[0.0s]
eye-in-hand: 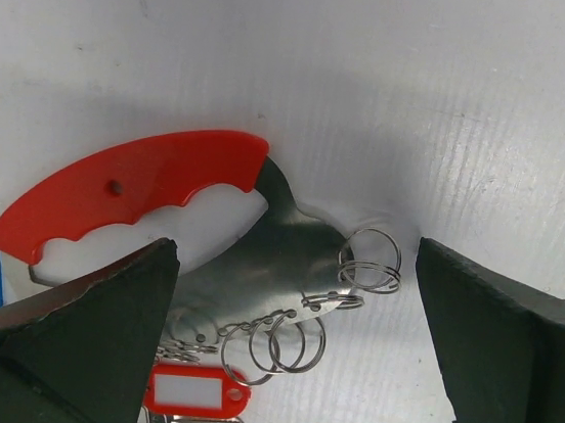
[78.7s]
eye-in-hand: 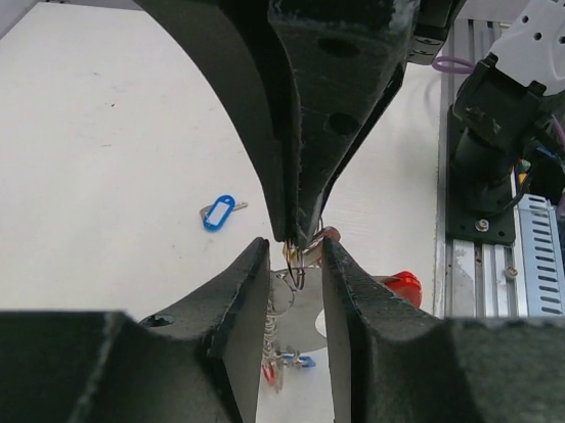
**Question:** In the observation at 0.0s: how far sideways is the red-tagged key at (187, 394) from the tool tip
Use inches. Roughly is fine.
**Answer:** 2 in left

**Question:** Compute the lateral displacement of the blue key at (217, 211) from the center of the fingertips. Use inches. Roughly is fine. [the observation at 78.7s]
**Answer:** 4 in left

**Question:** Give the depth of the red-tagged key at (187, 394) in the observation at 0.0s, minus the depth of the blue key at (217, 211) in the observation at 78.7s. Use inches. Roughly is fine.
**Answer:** -11 in

